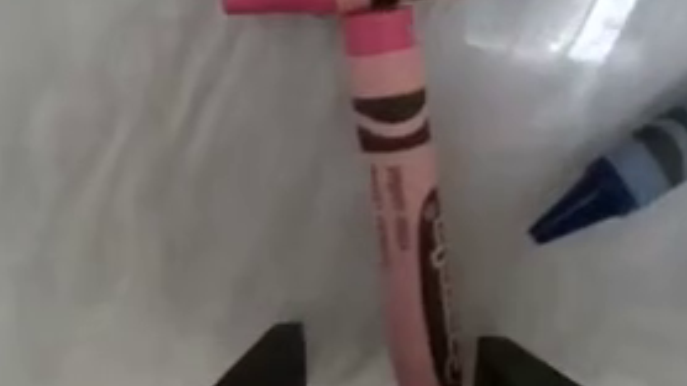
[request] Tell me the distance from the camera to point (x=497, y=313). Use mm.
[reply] Looks like 105 mm.
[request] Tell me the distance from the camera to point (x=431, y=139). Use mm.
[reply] Looks like 93 mm.
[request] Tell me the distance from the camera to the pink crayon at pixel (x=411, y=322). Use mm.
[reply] Looks like 99 mm.
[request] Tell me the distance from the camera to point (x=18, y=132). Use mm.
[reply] Looks like 93 mm.
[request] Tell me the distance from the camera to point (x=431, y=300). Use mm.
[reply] Looks like 98 mm.
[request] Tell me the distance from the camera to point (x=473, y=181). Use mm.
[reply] Looks like 99 mm.
